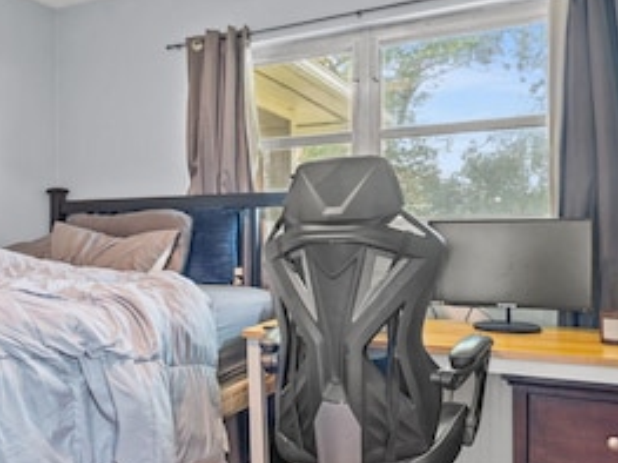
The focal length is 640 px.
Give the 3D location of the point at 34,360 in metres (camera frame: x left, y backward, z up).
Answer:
(0.70, -1.56, -0.33)

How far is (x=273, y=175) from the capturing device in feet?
11.5

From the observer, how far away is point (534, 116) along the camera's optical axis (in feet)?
9.49

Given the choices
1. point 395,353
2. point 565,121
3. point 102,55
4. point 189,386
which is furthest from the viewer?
point 102,55

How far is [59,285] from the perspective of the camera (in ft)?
7.04

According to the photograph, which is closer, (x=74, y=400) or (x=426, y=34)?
(x=74, y=400)

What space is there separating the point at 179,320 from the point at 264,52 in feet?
6.06

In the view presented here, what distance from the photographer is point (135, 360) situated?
1807 mm

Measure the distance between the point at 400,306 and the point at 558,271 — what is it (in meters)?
1.05

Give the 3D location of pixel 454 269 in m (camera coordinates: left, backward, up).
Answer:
(-0.54, -2.56, -0.14)

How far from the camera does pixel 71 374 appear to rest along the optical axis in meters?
1.67

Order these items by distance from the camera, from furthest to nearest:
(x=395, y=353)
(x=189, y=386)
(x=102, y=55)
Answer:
(x=102, y=55) → (x=189, y=386) → (x=395, y=353)

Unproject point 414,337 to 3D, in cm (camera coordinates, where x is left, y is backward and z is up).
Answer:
(-25, -164, -26)

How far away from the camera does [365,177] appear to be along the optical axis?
1.61 m

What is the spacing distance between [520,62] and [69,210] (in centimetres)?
262

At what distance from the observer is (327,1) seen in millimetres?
3236

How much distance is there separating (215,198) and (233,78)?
632 millimetres

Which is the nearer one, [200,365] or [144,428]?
[144,428]

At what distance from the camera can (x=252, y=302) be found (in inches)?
110

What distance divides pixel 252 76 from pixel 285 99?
22 cm

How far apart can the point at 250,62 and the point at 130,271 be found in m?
1.30

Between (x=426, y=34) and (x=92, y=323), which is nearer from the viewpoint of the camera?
(x=92, y=323)

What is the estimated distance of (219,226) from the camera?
328 centimetres
